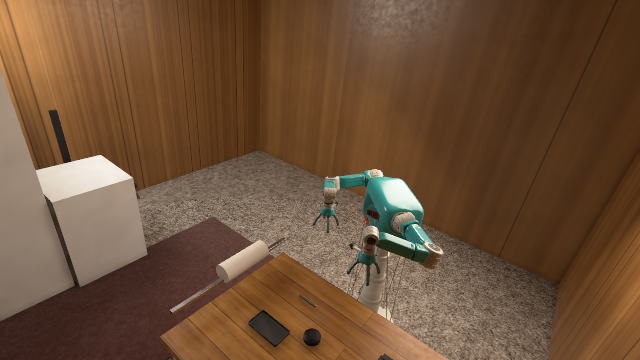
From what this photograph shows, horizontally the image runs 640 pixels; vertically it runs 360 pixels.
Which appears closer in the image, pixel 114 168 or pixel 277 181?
pixel 114 168

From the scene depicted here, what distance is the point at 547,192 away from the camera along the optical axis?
3251mm

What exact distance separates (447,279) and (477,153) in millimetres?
1376

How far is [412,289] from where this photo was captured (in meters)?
3.191

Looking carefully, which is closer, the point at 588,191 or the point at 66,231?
the point at 66,231

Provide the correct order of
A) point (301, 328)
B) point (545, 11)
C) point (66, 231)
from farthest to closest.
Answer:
1. point (545, 11)
2. point (66, 231)
3. point (301, 328)

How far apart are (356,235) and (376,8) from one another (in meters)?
2.609

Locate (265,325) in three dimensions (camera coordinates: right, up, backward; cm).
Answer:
(-27.8, -74.3, -167.4)

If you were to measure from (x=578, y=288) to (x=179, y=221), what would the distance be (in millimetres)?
3914

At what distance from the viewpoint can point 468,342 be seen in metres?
2.726

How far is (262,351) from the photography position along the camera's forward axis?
5.104ft

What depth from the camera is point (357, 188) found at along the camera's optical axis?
15.417 feet

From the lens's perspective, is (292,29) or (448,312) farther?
(292,29)

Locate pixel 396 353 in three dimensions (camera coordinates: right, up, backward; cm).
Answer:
(37.7, -85.5, -161.6)

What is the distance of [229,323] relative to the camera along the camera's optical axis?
1671 mm

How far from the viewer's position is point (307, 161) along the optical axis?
16.855 ft

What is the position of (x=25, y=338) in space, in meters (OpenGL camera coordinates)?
(-2.119, -1.141, -2.359)

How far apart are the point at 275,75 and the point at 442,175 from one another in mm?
2842

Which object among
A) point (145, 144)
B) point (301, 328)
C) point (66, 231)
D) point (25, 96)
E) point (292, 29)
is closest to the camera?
point (301, 328)

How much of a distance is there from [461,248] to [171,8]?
4.360m

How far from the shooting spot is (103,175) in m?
2.802

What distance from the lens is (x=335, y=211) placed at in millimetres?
4275

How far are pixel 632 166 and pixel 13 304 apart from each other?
5058 mm
